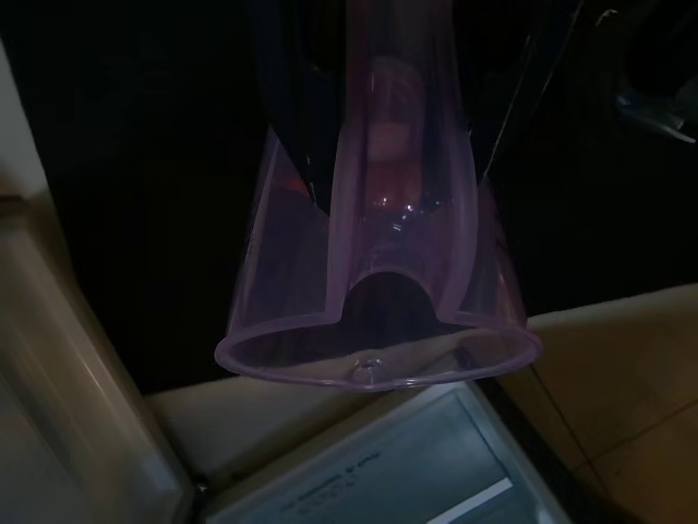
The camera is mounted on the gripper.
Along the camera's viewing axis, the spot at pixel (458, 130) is 7.5 cm out.
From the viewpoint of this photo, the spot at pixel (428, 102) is 7.6 cm away.
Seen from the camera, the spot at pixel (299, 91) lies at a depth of 6.8 cm.
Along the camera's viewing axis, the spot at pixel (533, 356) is 12.4 cm out.
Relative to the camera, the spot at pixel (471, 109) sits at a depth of 7.2 cm.
